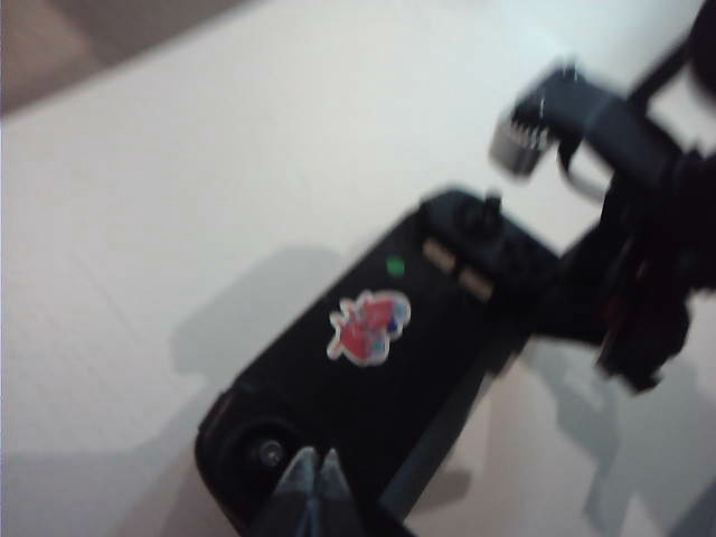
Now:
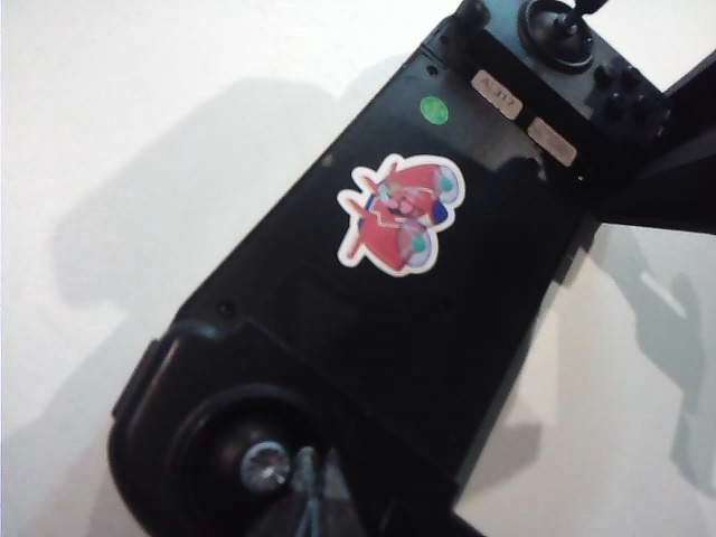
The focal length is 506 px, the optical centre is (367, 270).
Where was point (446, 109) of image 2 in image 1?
[404, 265]
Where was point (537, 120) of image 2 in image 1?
[464, 273]
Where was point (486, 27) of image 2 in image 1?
[432, 218]
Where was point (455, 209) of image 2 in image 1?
[403, 326]
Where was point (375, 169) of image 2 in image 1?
[354, 300]
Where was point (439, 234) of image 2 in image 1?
[391, 341]
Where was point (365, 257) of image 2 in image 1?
[342, 355]
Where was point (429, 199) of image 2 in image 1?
[386, 319]
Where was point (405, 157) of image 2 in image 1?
[373, 293]
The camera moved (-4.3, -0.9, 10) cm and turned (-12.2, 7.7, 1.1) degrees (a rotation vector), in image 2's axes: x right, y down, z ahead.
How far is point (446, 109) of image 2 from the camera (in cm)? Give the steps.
Match in image 1: (404, 265)
Lens distortion: small
Corrected for the turn = (404, 265) rotated by (12.2, -7.7, -1.1) degrees = (335, 155)
Parallax in x = 335 - 446 = -111 px
Pixels from centre = 335 - 367 = -32 px
Depth = (focal length · move right - pixels from centre · move ahead) / parallax = (506 · (-4.3) - (-32) · 10) / (-111) = (-2175.8 - (-320)) / (-111) = -1855.8 / (-111) = 16.7 cm
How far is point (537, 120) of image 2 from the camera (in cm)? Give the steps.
Match in image 1: (464, 273)
Lens distortion: small
Corrected for the turn = (464, 273) rotated by (12.2, -7.7, -1.1) degrees = (395, 163)
Parallax in x = 395 - 537 = -142 px
Pixels from centre = 395 - 367 = 28 px
Depth = (focal length · move right - pixels from centre · move ahead) / parallax = (506 · (-4.3) - 28 · 10) / (-142) = (-2175.8 - 280) / (-142) = -2455.8 / (-142) = 17.3 cm
